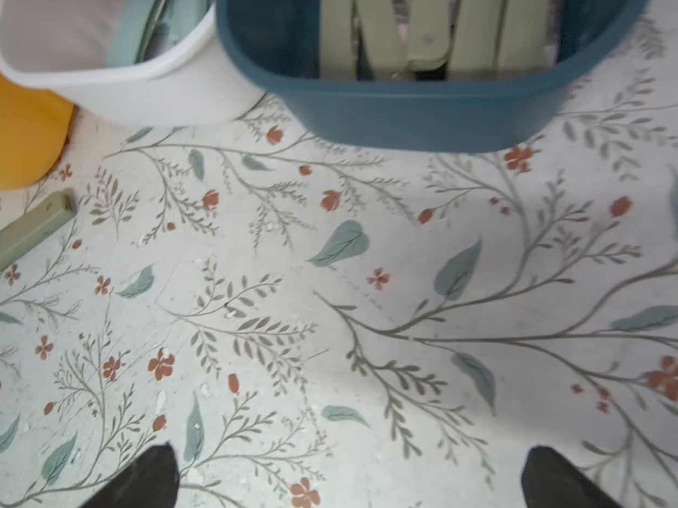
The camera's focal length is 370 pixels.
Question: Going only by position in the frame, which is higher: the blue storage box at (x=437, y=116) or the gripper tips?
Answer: the blue storage box at (x=437, y=116)

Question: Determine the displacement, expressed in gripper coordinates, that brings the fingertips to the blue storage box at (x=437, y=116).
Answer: right: 0.032m, up: 0.072m, forward: 0.085m

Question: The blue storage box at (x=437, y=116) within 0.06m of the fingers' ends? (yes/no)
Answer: no

